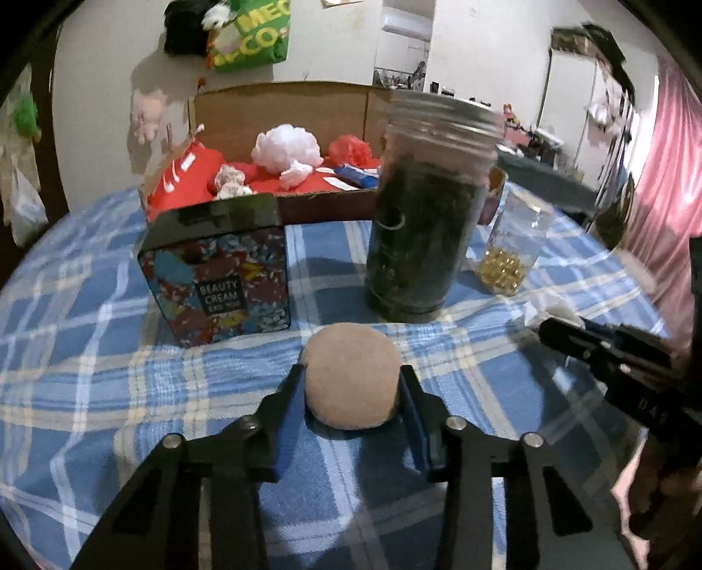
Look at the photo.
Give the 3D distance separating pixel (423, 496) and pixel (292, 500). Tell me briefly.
From pixel (423, 496) to pixel (292, 500) it is 54 mm.

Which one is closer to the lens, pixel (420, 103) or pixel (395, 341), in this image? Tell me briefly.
Looking at pixel (420, 103) and pixel (395, 341), what sits nearer the lens is pixel (420, 103).

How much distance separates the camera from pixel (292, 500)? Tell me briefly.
Pixel (292, 500) appears at a camera distance of 85 mm.

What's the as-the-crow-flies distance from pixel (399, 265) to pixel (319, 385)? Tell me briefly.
The 3D distance between pixel (399, 265) and pixel (319, 385) comes to 72 mm.

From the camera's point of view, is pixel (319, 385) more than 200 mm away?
no

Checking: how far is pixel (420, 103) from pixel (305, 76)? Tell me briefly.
The estimated distance from pixel (305, 76) to pixel (420, 103) is 1291 mm.

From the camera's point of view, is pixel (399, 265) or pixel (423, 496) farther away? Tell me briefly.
Of pixel (423, 496) and pixel (399, 265), the more distant from the viewpoint is pixel (399, 265).

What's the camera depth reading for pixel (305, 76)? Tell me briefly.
Along the camera's viewing axis, pixel (305, 76) is 898 mm out.

